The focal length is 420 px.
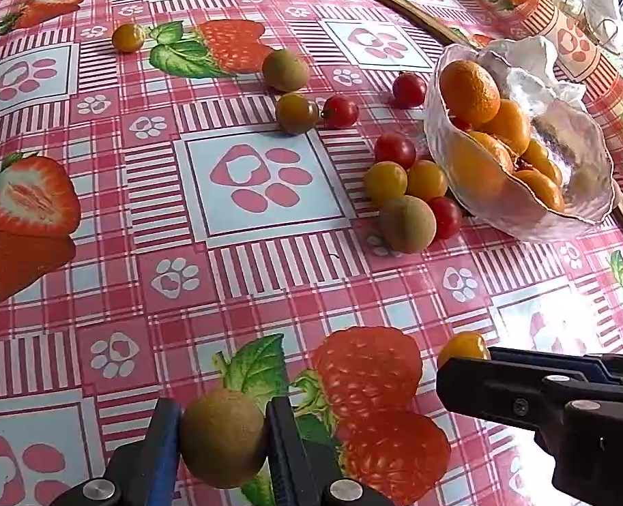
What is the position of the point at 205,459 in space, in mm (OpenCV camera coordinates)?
(-26, 53, 96)

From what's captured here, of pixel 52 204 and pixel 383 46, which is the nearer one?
pixel 52 204

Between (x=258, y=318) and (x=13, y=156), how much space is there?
157 millimetres

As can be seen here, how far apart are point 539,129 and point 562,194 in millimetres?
51

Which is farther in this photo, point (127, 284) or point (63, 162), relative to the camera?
point (63, 162)

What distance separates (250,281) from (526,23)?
1.419 ft

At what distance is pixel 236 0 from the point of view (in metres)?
0.298

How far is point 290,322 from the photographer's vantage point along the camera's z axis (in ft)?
0.544

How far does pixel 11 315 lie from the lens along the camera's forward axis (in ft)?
0.456

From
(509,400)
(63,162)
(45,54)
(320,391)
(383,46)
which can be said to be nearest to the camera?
(509,400)

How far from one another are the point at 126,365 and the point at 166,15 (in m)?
0.262

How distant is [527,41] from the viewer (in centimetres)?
27.2

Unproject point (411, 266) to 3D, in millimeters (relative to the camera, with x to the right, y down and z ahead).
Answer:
(47, 6, 193)

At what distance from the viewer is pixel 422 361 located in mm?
170

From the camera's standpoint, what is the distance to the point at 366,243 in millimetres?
193

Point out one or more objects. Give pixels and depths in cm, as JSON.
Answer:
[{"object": "brown kiwi", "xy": [224, 438], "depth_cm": 9.7}, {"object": "strawberry-print tablecloth", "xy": [56, 327], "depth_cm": 14.3}]

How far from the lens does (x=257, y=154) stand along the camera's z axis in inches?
8.18

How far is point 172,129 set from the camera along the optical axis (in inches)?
8.15
